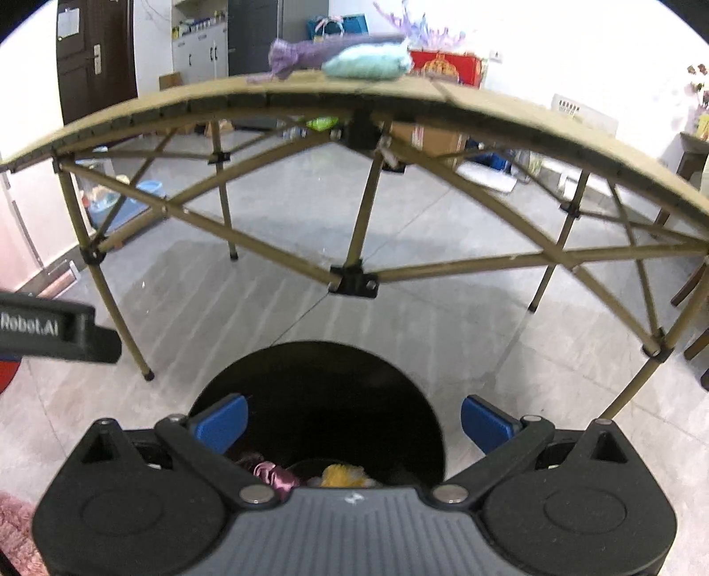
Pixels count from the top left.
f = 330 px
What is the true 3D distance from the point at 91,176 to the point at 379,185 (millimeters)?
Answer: That's roughly 1191 mm.
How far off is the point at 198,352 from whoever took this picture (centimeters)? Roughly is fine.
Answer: The point at 198,352 sits about 63 cm away.
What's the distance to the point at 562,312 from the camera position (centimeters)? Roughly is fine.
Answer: I'd estimate 79 cm.
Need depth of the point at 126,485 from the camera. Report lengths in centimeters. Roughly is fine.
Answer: Its depth is about 5 cm.
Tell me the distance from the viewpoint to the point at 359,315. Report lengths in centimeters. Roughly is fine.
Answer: 74 cm.
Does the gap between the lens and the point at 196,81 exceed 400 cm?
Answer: No.
